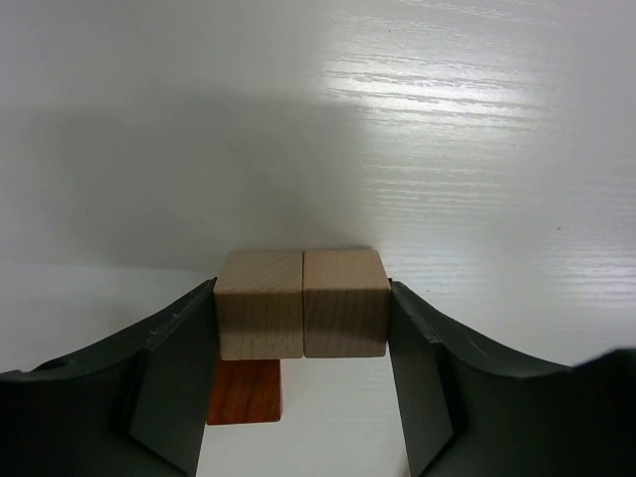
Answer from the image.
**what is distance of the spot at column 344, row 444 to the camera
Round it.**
It's about 0.21 meters away.

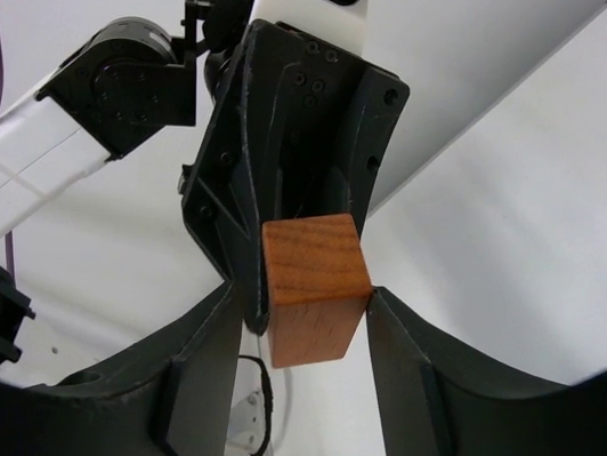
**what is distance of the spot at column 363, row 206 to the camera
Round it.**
It's about 0.21 meters away.

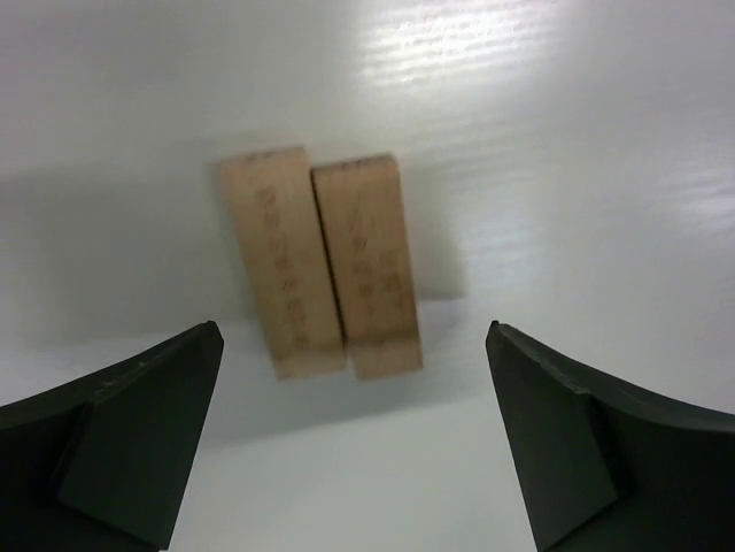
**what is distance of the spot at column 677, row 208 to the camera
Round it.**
It's about 0.16 meters away.

